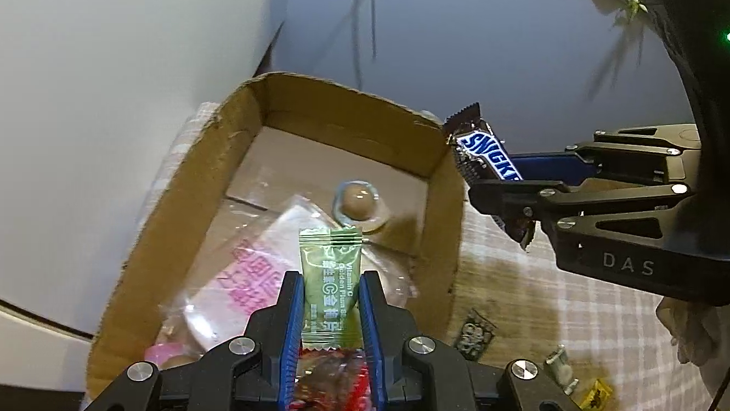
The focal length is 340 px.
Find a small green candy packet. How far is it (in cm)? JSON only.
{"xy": [329, 280], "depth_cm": 12.4}
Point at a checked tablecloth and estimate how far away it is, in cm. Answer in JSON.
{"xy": [607, 324], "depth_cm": 23.7}
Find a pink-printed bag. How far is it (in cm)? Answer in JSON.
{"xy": [249, 275], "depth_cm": 17.3}
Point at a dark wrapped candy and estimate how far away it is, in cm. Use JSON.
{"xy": [475, 331], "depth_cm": 21.8}
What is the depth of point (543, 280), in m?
0.254
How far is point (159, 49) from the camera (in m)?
0.221
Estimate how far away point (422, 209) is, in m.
0.268
